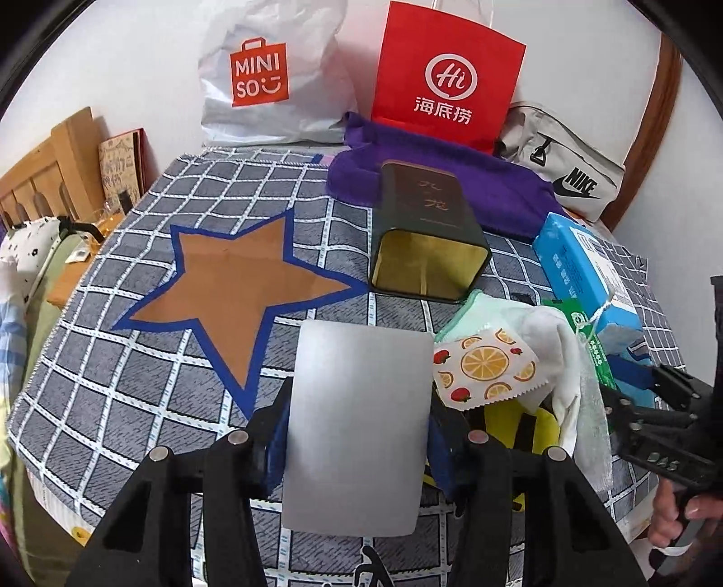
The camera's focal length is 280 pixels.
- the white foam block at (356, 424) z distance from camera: 3 in
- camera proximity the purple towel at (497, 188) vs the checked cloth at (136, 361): the checked cloth
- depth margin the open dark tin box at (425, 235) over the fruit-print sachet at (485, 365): 1 in
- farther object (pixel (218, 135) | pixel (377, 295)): pixel (218, 135)
